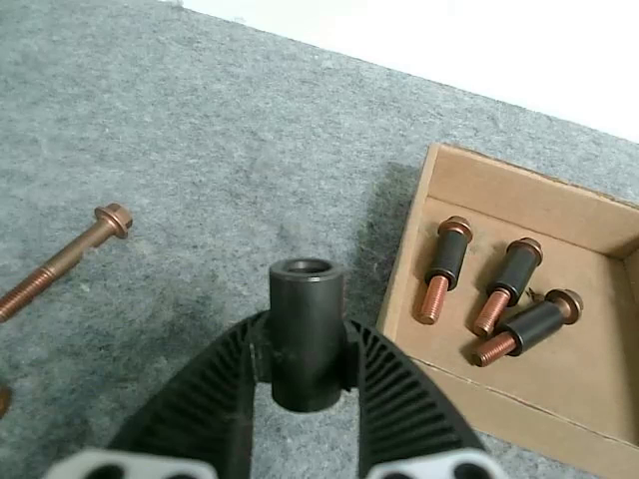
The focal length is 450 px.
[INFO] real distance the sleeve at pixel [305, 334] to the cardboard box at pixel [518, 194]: 0.218 m
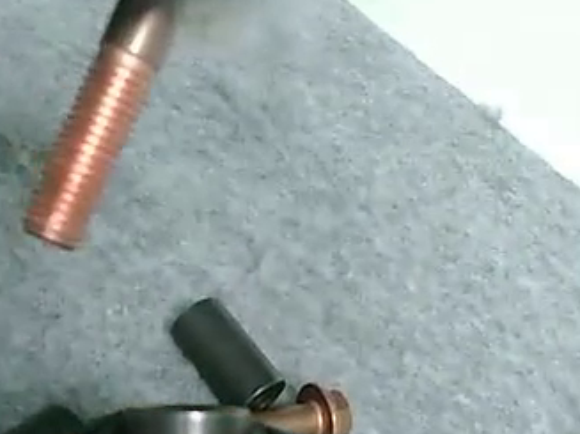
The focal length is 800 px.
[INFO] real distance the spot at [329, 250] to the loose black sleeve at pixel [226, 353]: 0.093 m
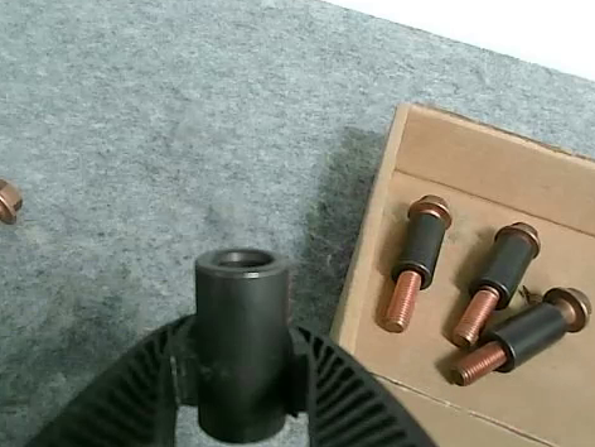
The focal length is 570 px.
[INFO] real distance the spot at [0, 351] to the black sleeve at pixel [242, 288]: 0.131 m
